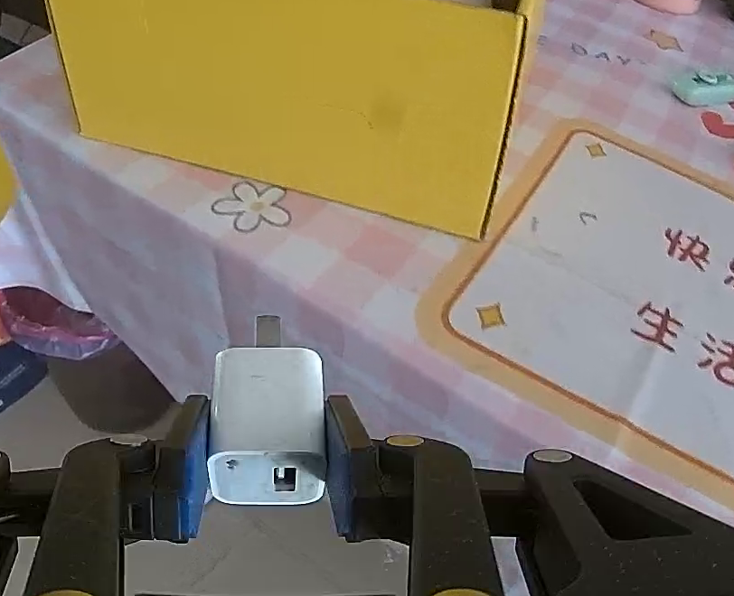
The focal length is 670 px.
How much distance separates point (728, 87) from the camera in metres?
0.43

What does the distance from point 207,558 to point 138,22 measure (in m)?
0.83

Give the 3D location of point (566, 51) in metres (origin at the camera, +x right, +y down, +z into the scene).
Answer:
(0.152, -0.176, 0.460)

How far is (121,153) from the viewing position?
34.9 cm

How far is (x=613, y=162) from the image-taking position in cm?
37.2

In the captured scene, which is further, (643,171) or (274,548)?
(274,548)

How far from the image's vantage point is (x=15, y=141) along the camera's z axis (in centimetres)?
39.0

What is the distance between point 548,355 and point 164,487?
214 millimetres

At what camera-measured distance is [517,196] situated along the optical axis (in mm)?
345

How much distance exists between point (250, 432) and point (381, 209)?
21.5 centimetres

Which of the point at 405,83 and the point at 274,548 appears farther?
the point at 274,548

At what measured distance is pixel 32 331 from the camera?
790mm

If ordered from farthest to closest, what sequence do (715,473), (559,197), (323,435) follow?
(559,197), (715,473), (323,435)

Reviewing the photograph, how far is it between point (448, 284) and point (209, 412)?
19.0 centimetres

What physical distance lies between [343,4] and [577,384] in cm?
17.9

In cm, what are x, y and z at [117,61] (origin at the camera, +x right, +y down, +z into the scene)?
(-12.2, -11.8, 30.6)

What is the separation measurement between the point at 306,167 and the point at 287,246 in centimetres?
4.1

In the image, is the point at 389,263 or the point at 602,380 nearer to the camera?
the point at 602,380

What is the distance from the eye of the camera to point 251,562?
0.92 metres

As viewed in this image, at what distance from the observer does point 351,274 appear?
0.30 m

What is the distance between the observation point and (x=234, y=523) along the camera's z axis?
0.97 m

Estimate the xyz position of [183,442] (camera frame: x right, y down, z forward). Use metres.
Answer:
(-0.028, 0.023, 0.102)

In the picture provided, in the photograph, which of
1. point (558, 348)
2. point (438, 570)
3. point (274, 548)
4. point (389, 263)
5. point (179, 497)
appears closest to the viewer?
point (438, 570)
